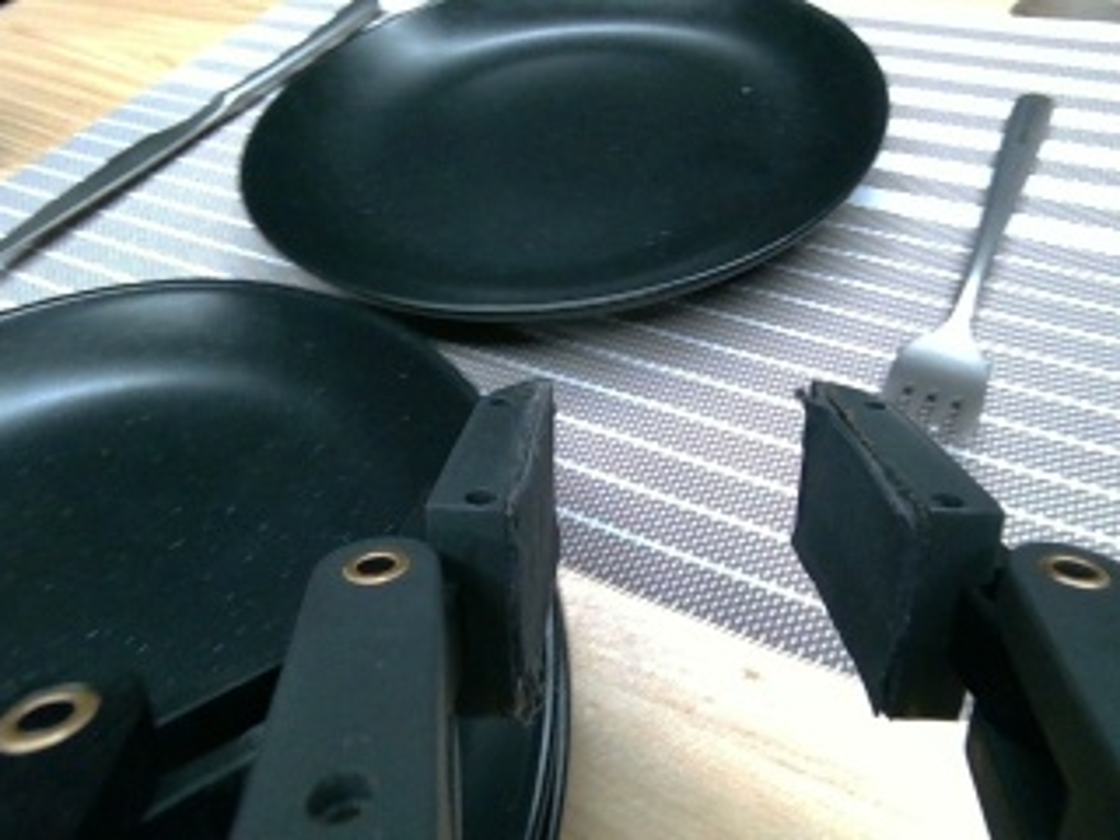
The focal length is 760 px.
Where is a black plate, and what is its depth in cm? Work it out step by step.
Location: (540, 159)
Opposite edges: (243, 161), (869, 161)
Apparent size = 869 - 243 = 626 px
True size ~ 19.8 cm
Distance = focal length * true size / apparent size = 760 * 19.8 / 626 = 24.0 cm
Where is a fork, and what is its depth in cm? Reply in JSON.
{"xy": [936, 383], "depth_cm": 19.5}
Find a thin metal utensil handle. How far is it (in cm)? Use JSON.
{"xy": [1030, 120], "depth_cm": 26.1}
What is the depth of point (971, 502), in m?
0.073
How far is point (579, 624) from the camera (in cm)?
16.3
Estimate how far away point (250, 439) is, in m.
0.179
